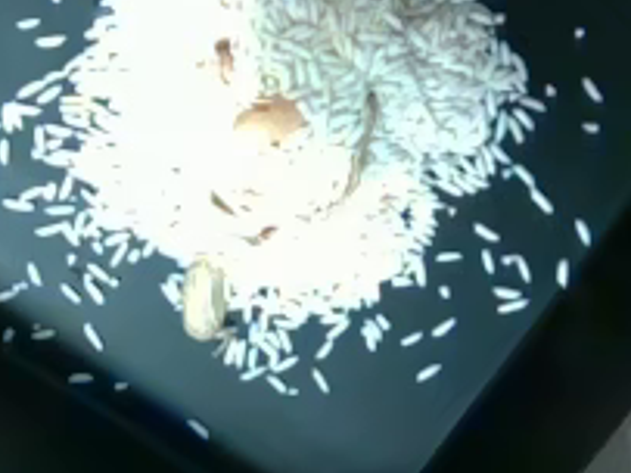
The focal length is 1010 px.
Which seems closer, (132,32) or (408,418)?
(132,32)

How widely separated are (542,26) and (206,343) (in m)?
0.106

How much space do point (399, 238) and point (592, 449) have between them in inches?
2.39

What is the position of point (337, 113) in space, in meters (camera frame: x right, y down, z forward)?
(0.004, -0.026, 0.218)

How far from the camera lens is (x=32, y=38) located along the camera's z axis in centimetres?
22.3

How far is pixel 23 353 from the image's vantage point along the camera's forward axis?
24.1cm

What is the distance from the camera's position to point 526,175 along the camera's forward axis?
23.8cm

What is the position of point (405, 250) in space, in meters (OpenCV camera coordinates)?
(0.020, 0.003, 0.239)

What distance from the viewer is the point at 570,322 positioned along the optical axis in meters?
0.242

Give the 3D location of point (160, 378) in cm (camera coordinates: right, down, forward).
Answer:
(-3.8, 3.4, 24.4)

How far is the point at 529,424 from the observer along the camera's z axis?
0.770 ft

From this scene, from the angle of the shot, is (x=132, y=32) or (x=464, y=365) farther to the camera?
(x=464, y=365)

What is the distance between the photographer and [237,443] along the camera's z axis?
0.817 feet

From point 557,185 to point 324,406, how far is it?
0.075 meters

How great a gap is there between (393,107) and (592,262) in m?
0.061

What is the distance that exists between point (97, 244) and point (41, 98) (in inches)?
1.44

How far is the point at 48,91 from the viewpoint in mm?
226

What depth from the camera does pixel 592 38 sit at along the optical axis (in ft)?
0.759

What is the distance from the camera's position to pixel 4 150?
0.229 meters
